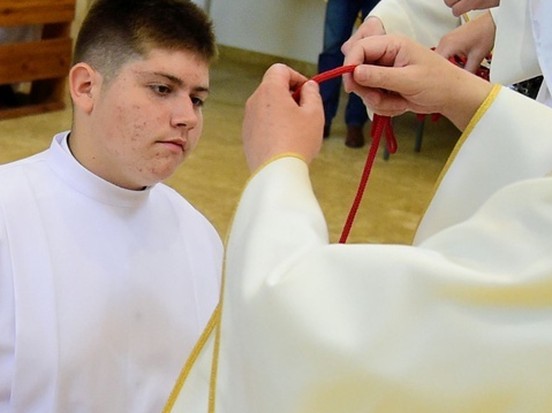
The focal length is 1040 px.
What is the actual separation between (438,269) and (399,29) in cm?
146

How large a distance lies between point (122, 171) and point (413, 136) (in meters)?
5.44

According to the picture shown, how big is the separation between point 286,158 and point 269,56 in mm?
7532

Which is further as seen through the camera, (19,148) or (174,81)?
(19,148)

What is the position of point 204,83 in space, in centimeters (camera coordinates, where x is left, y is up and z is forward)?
(15, 25, 213)

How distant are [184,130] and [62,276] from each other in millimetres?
375

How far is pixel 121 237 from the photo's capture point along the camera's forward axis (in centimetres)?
207

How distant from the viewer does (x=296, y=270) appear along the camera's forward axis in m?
1.12

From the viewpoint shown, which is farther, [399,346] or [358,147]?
[358,147]

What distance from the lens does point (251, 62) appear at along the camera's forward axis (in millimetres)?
8743

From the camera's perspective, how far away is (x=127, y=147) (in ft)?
6.62

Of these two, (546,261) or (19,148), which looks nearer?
(546,261)

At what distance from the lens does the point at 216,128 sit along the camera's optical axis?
661 centimetres

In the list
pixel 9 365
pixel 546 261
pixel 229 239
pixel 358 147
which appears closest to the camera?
pixel 546 261

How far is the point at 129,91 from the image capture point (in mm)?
2056

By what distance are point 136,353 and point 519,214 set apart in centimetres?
107

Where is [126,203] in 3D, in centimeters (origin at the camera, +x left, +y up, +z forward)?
(30, 1, 209)

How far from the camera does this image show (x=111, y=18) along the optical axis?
217 cm

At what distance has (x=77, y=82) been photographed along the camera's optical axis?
2.12 meters

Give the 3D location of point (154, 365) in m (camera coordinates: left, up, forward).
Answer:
(0.24, -0.31, 2.02)

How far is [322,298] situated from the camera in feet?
3.59

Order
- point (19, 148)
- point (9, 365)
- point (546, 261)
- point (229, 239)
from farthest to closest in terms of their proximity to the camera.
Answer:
point (19, 148) > point (9, 365) > point (229, 239) > point (546, 261)

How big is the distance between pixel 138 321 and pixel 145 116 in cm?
40
